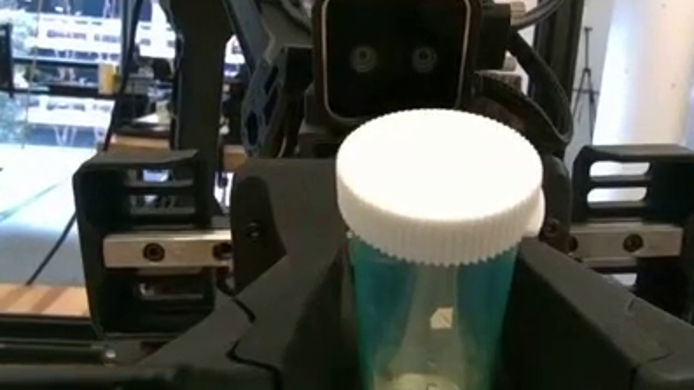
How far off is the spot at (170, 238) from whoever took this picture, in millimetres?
166 mm
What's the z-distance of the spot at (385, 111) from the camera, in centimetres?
18.0 cm
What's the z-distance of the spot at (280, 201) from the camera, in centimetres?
14.1 cm
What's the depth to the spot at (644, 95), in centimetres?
383.1 cm
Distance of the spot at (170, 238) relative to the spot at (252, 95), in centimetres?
16.0 cm
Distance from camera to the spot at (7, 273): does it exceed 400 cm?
no
